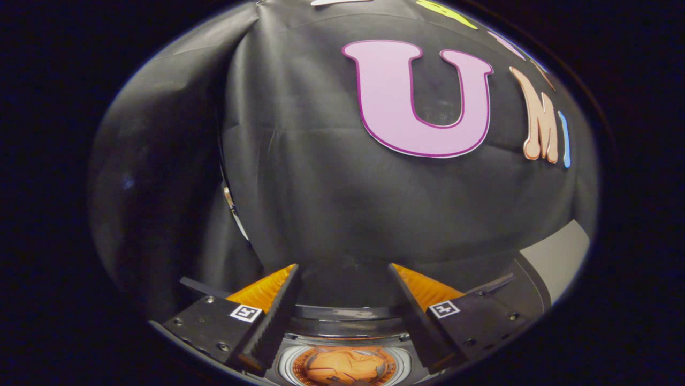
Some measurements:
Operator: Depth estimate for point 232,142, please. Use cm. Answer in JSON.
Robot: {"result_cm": 23.3}
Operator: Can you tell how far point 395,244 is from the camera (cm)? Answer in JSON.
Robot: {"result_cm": 39.6}
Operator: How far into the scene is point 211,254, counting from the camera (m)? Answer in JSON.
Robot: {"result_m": 0.244}
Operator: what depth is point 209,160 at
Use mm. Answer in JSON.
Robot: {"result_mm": 240}
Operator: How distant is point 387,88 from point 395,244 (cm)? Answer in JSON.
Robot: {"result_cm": 38.7}
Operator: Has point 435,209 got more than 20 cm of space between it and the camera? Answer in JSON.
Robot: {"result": true}
